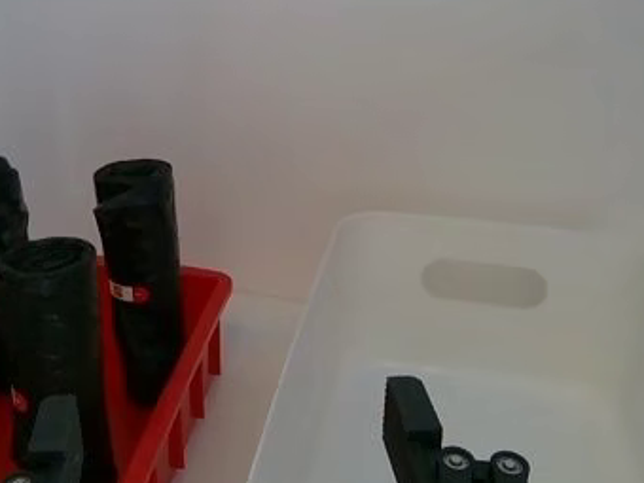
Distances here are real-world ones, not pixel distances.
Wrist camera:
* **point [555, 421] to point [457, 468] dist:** 15 in
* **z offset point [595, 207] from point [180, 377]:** 5 in
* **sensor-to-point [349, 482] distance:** 17 in
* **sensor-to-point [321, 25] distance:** 21 in
